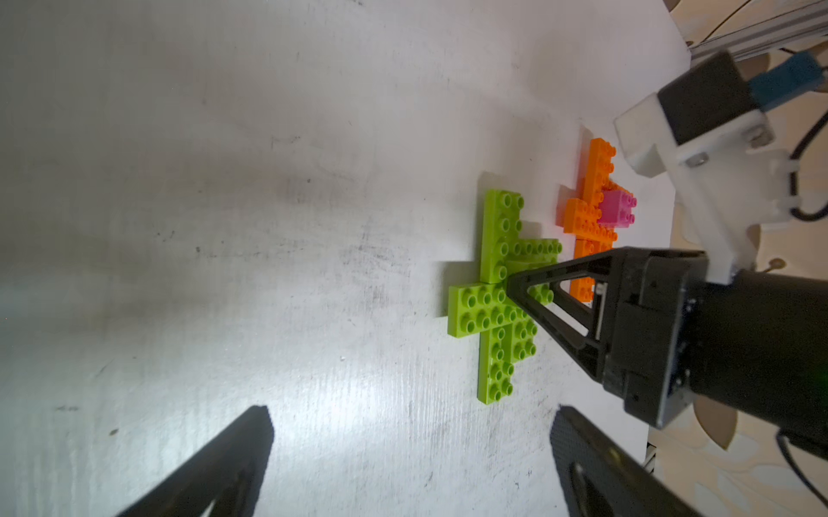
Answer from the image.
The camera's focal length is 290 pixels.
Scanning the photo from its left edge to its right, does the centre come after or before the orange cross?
Before.
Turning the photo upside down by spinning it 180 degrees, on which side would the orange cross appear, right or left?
Left.
